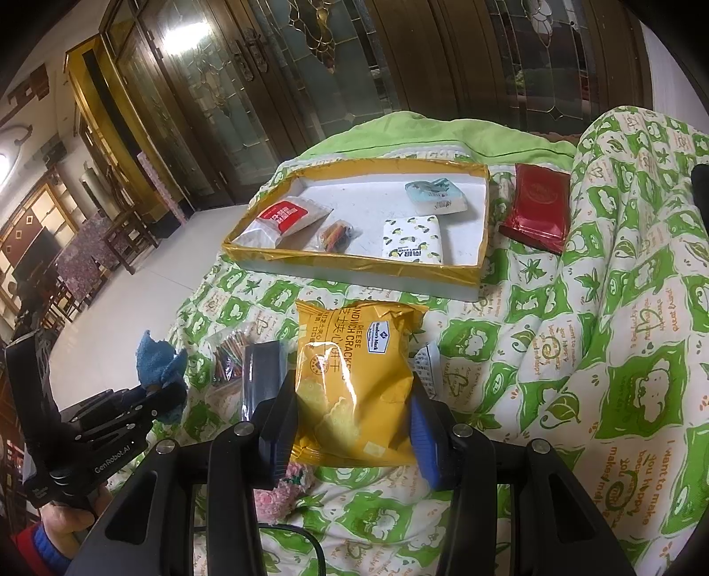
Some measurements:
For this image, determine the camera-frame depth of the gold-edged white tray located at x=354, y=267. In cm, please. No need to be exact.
About 23 cm

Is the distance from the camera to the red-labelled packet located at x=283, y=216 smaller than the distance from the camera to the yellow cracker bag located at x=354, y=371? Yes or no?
No

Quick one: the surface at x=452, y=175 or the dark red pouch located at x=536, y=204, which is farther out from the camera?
The surface at x=452, y=175

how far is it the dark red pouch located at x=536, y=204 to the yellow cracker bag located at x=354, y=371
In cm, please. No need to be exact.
About 26 cm

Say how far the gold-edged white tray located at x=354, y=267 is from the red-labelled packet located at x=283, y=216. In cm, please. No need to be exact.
About 14 cm

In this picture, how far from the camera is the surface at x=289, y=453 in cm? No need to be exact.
About 8 cm

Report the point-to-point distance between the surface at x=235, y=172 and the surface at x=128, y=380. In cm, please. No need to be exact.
About 153 cm

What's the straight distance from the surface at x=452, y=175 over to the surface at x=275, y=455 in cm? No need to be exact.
About 34 cm

